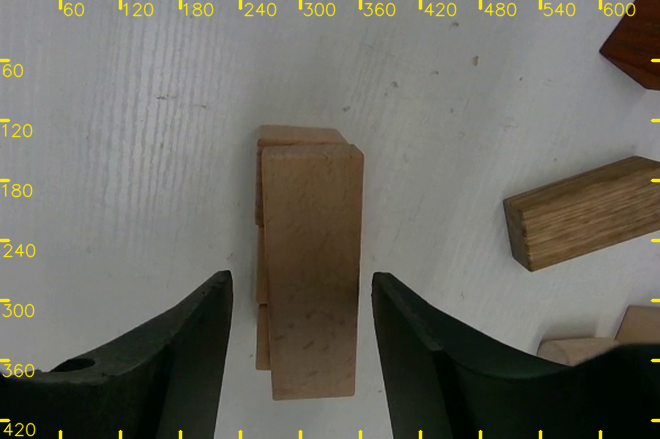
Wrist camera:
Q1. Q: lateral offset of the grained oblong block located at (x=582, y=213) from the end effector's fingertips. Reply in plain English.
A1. The lateral shift required before the jaws line up with the grained oblong block located at (x=582, y=213) is 4.3 inches right.

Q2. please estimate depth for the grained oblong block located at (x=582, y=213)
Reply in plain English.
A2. From the lens, the grained oblong block located at (x=582, y=213) is about 6.9 inches away.

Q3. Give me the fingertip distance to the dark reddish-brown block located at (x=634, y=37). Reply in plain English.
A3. Measured from the fingertips, the dark reddish-brown block located at (x=634, y=37) is 5.9 inches away.

